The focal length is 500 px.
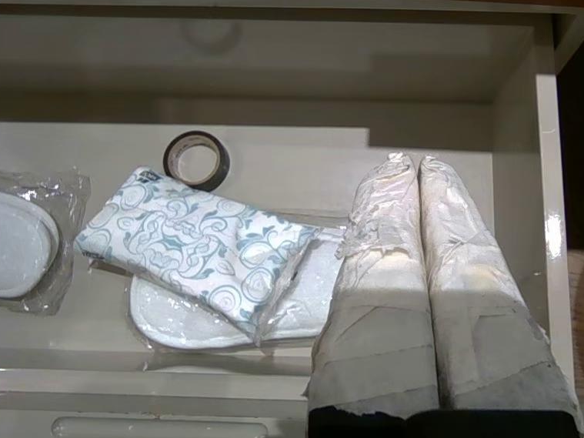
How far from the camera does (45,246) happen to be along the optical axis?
20.40 inches

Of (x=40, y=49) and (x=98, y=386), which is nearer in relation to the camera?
(x=98, y=386)

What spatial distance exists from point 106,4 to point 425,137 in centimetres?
31.7

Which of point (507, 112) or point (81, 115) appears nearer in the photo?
point (507, 112)

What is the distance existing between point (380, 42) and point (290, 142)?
0.17m

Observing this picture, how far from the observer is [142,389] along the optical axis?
1.137ft

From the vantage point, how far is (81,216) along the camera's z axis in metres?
0.55

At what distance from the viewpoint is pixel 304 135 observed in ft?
1.76

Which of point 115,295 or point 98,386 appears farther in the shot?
point 115,295

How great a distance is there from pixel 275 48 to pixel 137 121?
0.21 meters

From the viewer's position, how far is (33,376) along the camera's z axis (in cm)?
37.4

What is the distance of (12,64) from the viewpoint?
512 millimetres

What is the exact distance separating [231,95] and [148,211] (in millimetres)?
164

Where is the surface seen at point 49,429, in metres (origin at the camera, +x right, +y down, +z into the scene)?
(-0.141, 0.125, 0.321)

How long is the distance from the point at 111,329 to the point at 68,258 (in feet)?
0.28

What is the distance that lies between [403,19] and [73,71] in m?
0.34

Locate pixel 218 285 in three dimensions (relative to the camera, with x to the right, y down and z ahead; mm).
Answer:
(-57, 54, 413)

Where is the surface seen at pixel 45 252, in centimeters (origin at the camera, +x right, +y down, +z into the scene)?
(-23.3, 3.1, 51.7)

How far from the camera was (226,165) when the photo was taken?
1.757ft

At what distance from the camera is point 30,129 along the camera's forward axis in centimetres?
58.4

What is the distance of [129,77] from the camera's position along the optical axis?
0.52 meters
